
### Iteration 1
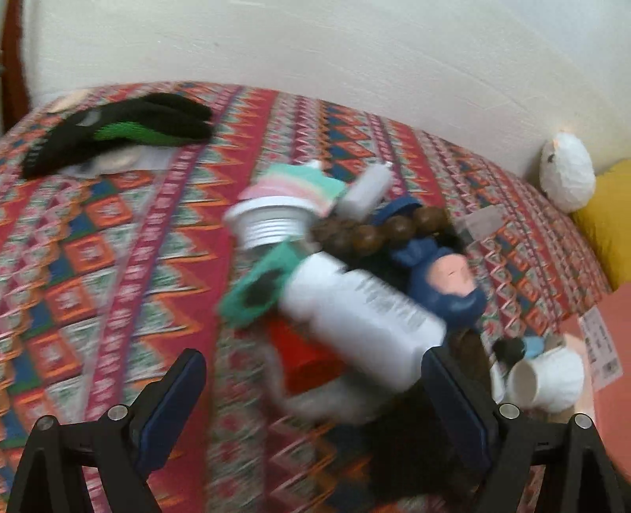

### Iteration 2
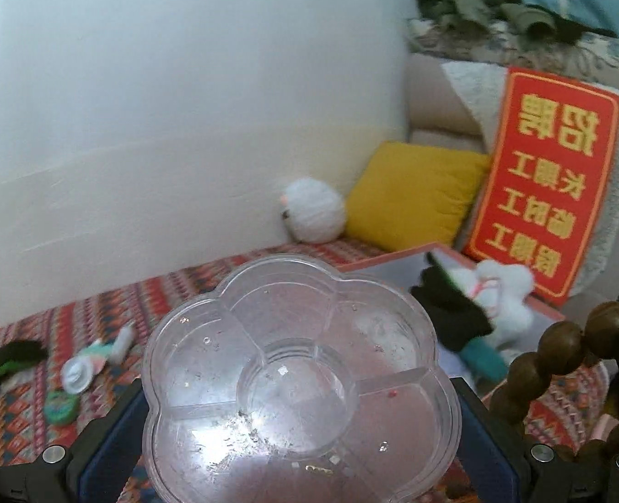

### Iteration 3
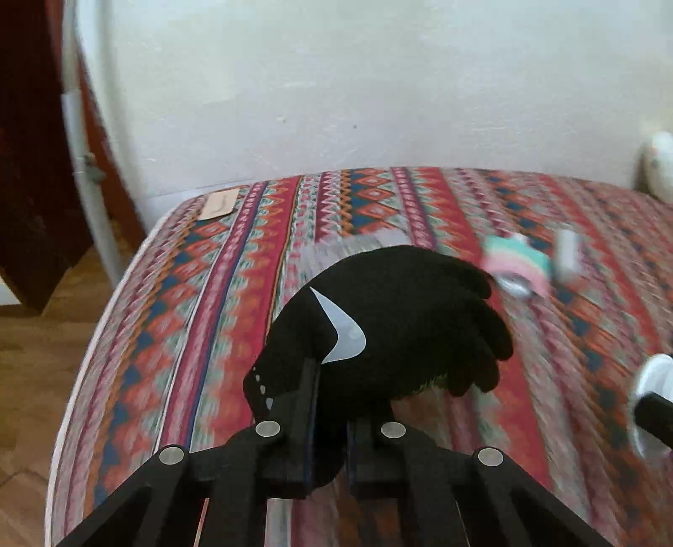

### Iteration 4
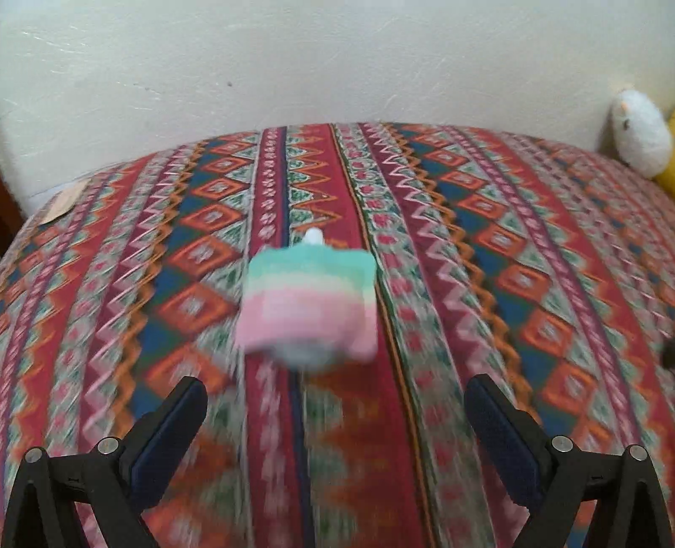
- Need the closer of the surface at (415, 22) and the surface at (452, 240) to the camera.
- The surface at (452, 240)
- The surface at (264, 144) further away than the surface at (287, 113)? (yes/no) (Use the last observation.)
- No
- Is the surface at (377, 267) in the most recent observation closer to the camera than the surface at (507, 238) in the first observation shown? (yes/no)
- Yes
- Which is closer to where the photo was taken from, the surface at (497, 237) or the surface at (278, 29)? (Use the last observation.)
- The surface at (497, 237)
